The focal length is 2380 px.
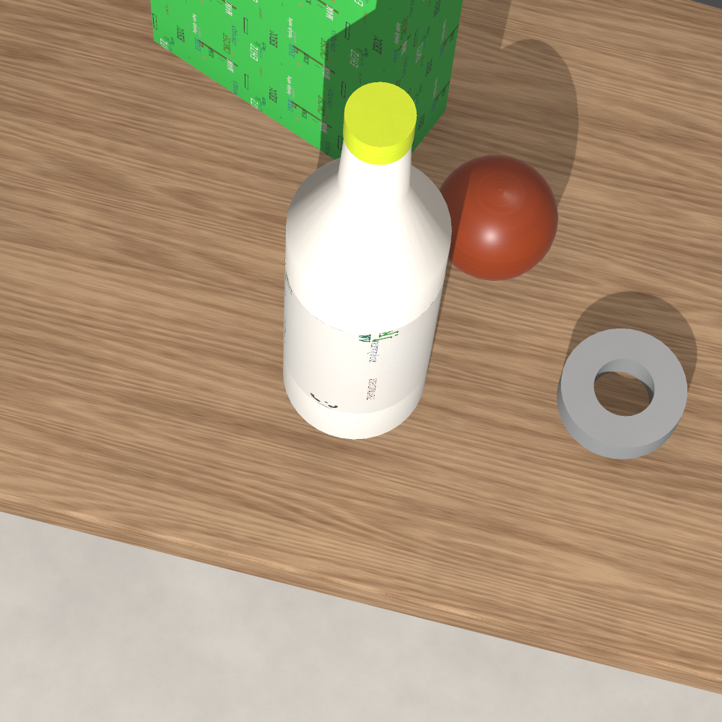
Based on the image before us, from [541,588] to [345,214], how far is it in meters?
0.276

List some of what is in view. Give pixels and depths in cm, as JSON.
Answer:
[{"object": "bottle", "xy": [364, 274], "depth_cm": 106.4}]

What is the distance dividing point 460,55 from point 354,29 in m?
0.182

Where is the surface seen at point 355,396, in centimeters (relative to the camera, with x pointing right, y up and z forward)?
(-0.3, -1.8, 119.0)

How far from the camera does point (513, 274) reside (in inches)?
49.36

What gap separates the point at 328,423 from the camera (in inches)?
48.67

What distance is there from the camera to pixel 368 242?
3.445 ft

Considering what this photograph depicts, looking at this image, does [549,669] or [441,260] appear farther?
[549,669]

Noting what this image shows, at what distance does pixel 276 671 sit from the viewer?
191.0 centimetres

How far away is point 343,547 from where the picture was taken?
123.0 centimetres

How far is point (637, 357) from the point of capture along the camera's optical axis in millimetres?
1253

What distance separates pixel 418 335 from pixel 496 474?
0.135 meters

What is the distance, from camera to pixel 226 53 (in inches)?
50.48

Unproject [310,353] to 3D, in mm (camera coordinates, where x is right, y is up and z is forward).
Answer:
(-25, 4, 1160)

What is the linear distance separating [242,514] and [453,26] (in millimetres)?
273

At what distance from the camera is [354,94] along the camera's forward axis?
3.237 ft

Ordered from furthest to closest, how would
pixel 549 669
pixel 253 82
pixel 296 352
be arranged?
1. pixel 549 669
2. pixel 253 82
3. pixel 296 352

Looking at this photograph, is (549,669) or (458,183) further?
(549,669)
